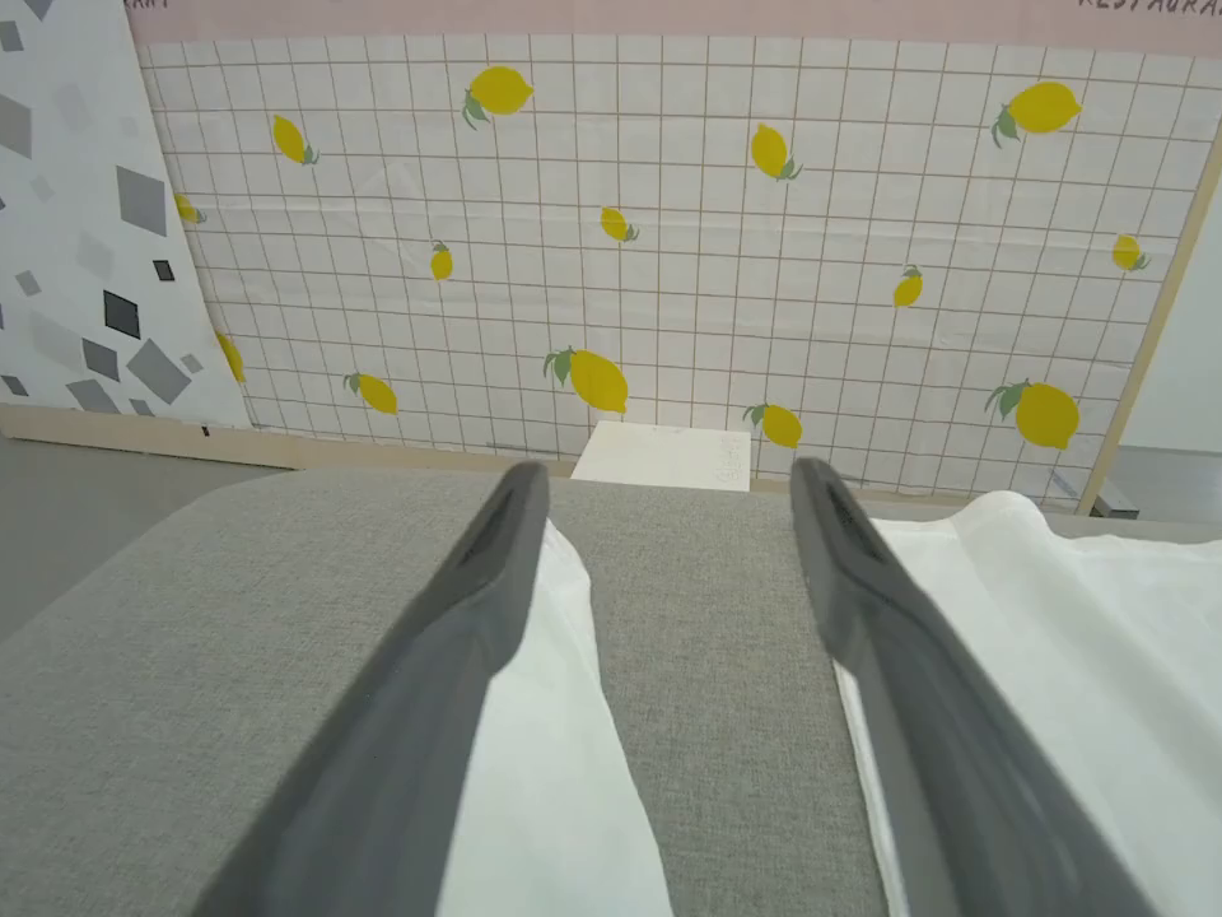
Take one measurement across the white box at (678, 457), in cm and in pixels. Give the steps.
Actual span ~ 22.3 cm
Endpoints: (584, 450), (750, 463)
Span in the image = sqrt((750 - 584)**2 + (463 - 450)**2) = 167 px
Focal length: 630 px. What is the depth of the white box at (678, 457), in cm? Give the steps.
Depth = focal length * actual span / span in the image = 630 * 22.3 / 167 = 84.1 cm
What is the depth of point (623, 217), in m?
0.775
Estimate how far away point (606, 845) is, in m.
0.177
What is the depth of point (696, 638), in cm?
25.3
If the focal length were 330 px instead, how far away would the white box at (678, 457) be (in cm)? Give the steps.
Depth = focal length * actual span / span in the image = 330 * 22.3 / 167 = 44.1 cm
